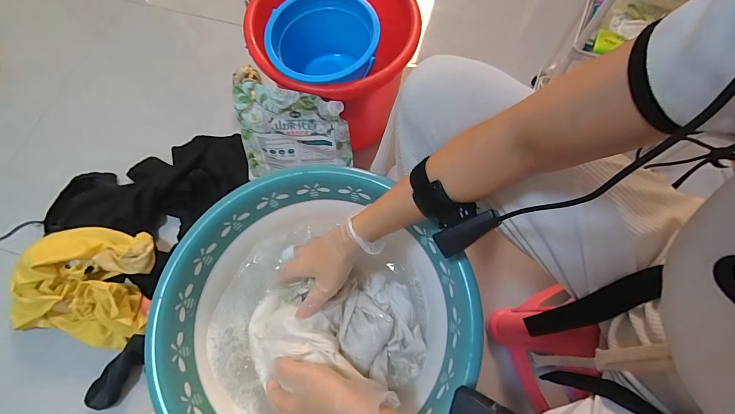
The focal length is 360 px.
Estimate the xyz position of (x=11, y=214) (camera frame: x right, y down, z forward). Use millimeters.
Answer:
(-1381, 31, 1384)

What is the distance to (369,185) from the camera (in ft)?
1.550

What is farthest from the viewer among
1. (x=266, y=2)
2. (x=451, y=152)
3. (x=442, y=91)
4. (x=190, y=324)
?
(x=266, y=2)

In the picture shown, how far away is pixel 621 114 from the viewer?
23.6 centimetres

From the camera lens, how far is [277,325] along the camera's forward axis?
0.450 metres

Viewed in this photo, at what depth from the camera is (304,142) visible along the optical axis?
0.734 meters

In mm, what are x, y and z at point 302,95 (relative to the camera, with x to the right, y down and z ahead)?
(-115, -197, 632)

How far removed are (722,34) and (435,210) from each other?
237mm

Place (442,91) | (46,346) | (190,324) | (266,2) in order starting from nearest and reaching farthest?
1. (442,91)
2. (190,324)
3. (266,2)
4. (46,346)

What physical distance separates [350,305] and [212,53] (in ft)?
3.509

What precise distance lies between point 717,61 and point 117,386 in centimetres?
95.1

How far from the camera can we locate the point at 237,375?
0.457 m

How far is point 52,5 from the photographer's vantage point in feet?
4.308

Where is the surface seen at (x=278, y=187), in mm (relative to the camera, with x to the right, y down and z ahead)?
(-118, -26, 475)

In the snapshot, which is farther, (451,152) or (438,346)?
(438,346)

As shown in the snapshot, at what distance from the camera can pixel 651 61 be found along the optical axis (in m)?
0.218

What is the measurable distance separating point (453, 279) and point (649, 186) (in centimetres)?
23.0

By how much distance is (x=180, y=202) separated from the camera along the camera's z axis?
835 mm

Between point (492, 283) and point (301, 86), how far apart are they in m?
0.559

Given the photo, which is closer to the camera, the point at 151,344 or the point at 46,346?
the point at 151,344

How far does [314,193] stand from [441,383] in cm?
28.3

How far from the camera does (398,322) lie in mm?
481

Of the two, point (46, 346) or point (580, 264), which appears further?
point (46, 346)
